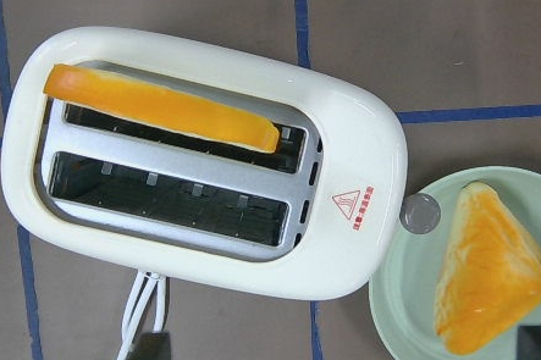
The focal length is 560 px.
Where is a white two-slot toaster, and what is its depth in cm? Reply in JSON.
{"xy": [293, 221], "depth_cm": 31.3}
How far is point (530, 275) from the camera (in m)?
0.44
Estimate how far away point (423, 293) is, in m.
0.49
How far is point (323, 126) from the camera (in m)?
0.31
